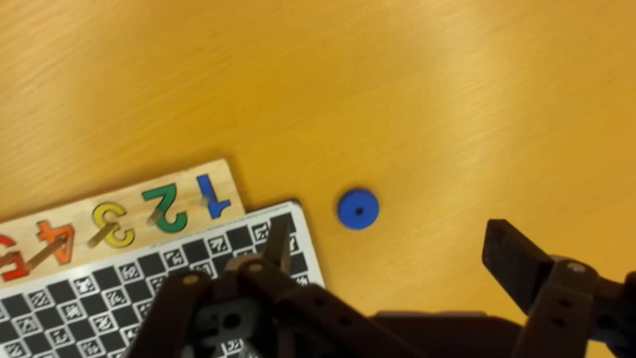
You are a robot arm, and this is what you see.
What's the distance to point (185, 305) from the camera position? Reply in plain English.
The distance from the camera to point (185, 305) is 9.6 cm.

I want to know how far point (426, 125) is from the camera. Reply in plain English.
From the viewpoint of this photo, point (426, 125) is 32.3 cm away.

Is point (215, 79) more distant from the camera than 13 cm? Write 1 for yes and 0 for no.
1

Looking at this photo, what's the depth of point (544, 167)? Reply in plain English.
Seen from the camera, point (544, 167) lies at a depth of 35.1 cm.

